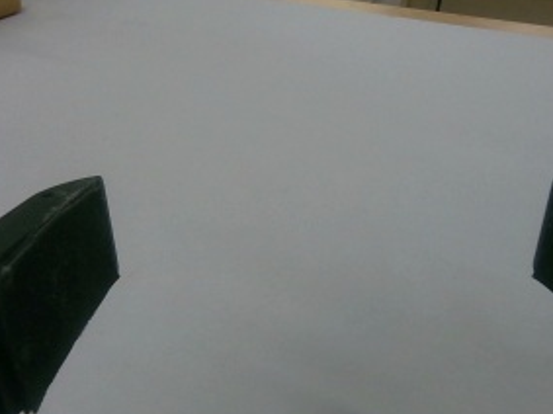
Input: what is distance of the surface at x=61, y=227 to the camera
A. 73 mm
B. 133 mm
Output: A.
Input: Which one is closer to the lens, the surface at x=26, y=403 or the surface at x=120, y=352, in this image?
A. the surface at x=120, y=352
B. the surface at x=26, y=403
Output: B.
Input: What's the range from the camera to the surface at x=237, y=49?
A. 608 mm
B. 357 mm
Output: B.
